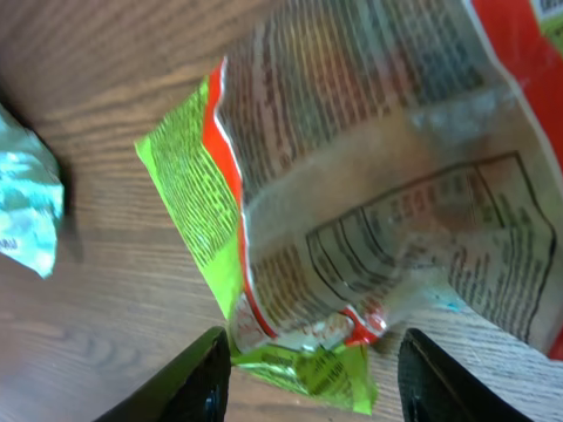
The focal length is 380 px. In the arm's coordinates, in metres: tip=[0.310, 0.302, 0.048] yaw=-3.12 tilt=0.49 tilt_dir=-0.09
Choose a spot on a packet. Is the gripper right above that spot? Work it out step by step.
Packet: pixel (1, 188)
Spot straight below the gripper: (384, 252)
Gap right in the image: about -0.203 m
Gap up in the image: about 0.002 m
Image right, in the arm's axes = (cos(yaw), sin(yaw)) = (cos(-3.12), sin(-3.12)) = (-1.000, -0.022)
Image up, in the arm's axes = (-sin(yaw), cos(yaw)) = (0.022, -1.000)
Move = gap right * image right + gap up * image up = -0.203 * (-1.000, -0.022) + 0.002 * (0.022, -1.000) = (0.203, 0.002) m
Goal = tip + move = (0.310, 0.302) + (0.203, 0.002) = (0.513, 0.304) m
Distance to move = sqrt(0.203^2 + 0.002^2) = 0.203 m
Lined up (within 0.02 m)? 0.203 >= 0.02, so no
